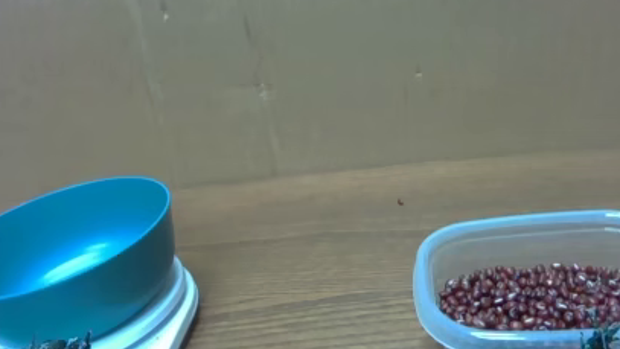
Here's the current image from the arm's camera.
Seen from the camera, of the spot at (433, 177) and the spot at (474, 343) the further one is the spot at (433, 177).
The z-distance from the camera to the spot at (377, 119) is 0.61 meters.
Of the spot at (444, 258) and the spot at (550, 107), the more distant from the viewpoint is the spot at (550, 107).
